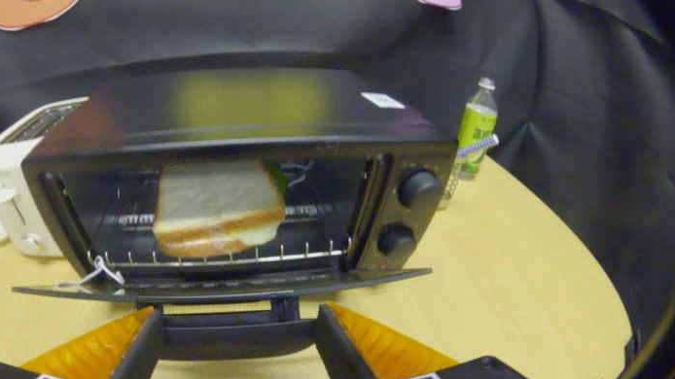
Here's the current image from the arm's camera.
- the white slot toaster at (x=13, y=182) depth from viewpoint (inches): 7.0
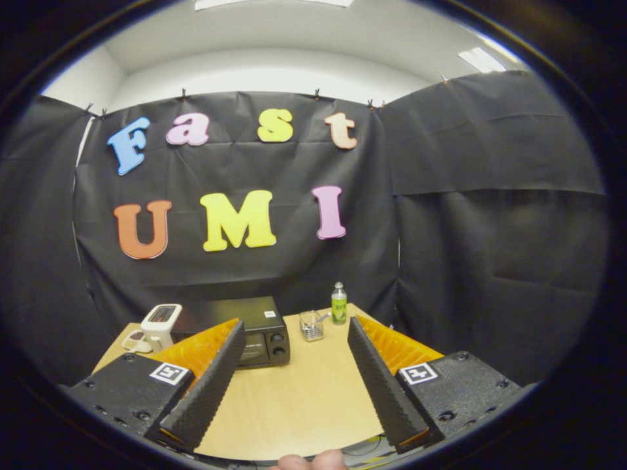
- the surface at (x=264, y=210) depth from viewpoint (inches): 40.3
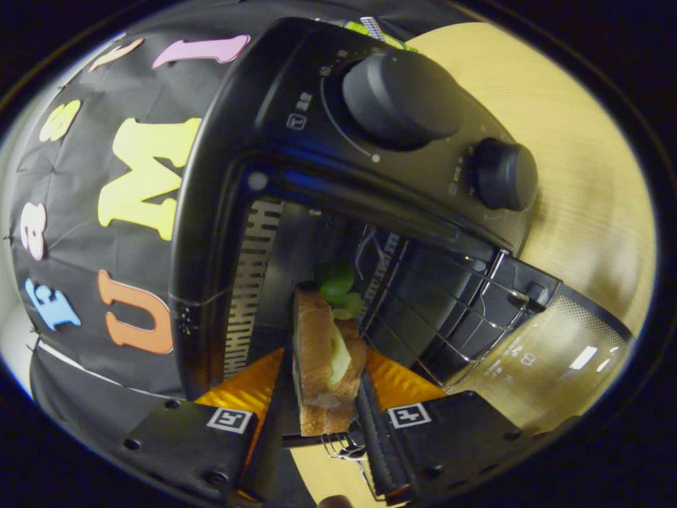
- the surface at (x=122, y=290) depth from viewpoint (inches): 17.9
